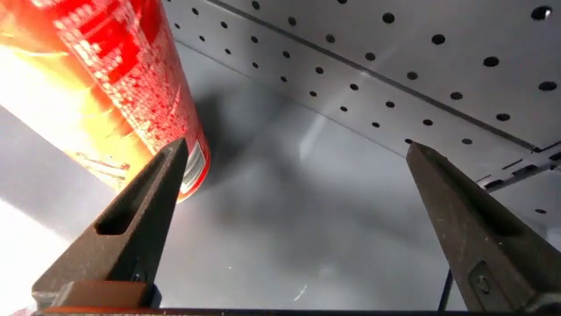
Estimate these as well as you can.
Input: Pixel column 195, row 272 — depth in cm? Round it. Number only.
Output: 19
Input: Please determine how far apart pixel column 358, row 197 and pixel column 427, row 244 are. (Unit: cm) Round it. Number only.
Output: 6
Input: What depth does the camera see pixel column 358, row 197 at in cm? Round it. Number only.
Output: 22
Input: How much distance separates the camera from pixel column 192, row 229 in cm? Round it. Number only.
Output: 20
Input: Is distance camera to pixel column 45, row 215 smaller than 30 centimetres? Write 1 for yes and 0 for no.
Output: 1
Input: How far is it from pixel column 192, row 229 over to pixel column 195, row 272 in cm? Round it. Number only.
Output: 3
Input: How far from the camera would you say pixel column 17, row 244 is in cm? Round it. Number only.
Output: 20
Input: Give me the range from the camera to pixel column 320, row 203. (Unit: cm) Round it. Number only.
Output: 21
